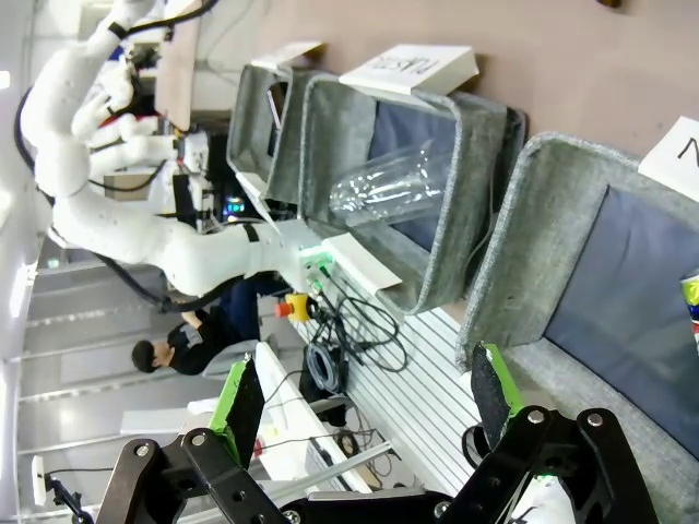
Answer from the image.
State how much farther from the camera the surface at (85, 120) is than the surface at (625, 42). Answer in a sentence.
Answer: My estimate is 134.3cm.
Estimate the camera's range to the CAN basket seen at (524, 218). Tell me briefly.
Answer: 30.0cm, roughly.
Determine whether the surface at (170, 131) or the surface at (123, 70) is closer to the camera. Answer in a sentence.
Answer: The surface at (123, 70) is closer.
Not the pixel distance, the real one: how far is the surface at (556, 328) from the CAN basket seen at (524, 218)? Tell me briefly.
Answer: approx 12.9cm
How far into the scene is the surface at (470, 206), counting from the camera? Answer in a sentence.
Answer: It's roughly 35.0cm from the lens.
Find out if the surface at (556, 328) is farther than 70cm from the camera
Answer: no
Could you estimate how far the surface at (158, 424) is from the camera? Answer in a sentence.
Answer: The surface at (158, 424) sits about 86.6cm away.
